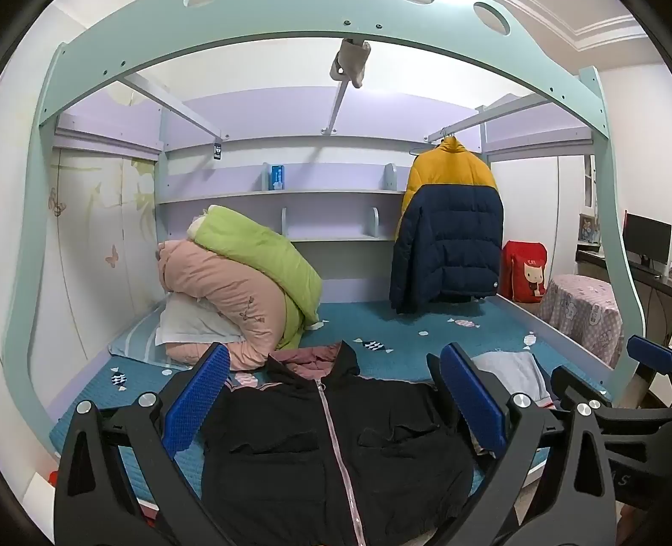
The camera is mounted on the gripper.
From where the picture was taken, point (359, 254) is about 1.5 metres away.
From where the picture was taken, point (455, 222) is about 1.1 metres away.
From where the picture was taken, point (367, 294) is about 1.6 metres away.
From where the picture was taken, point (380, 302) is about 1.5 metres away.
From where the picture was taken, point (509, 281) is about 1.6 metres away.
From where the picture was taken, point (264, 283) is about 0.9 metres away.
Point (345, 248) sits 1.5 metres from the camera.
